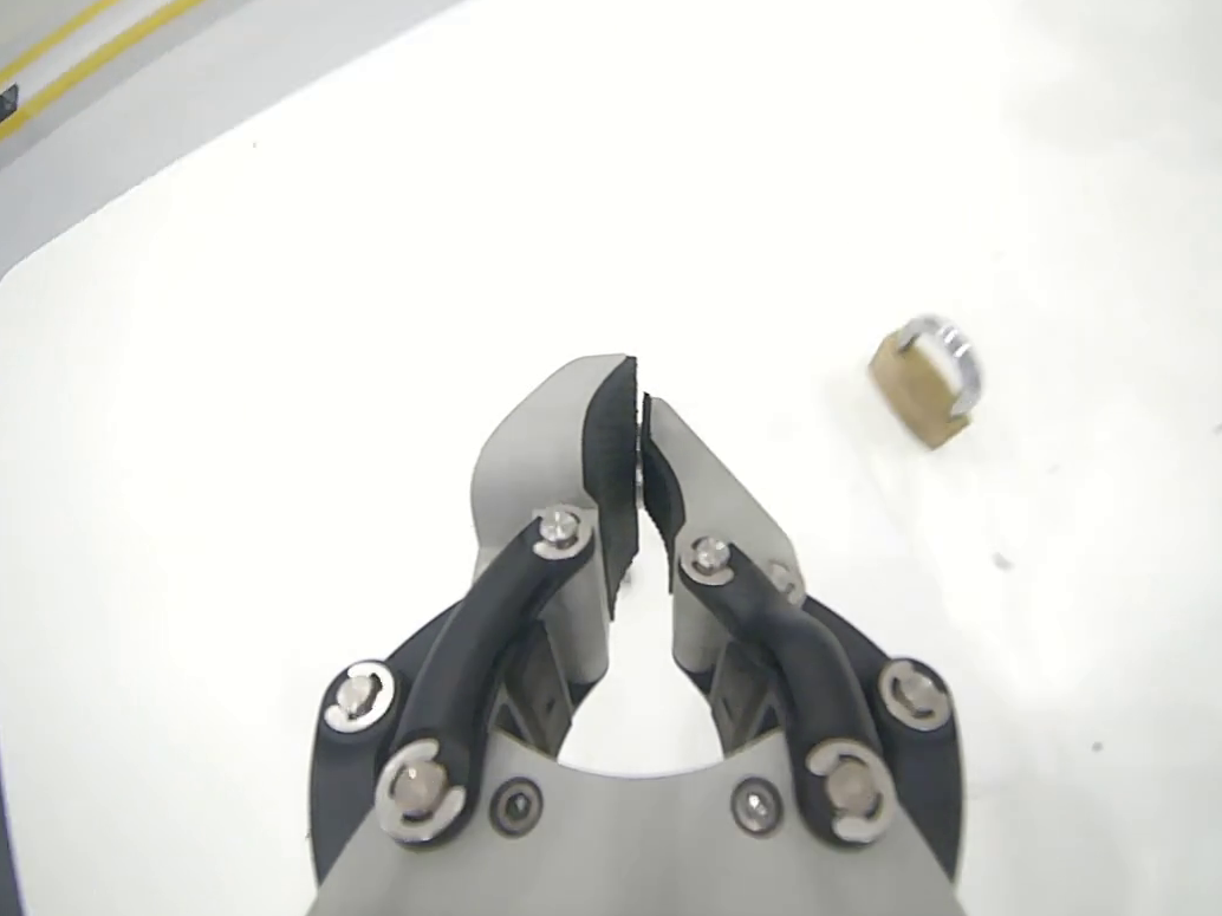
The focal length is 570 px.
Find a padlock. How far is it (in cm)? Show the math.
Position in the image: (925, 381)
Opposite edges: (899, 328), (964, 427)
Apparent size = sqrt((964 - 899)^2 + (427 - 328)^2) = 118 px
Actual size: about 4.5 cm
Depth = focal length * actual size / apparent size = 570 * 4.5 / 118 = 21.7 cm
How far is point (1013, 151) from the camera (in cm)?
27.2
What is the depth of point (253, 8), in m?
1.374
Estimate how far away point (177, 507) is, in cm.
28.0
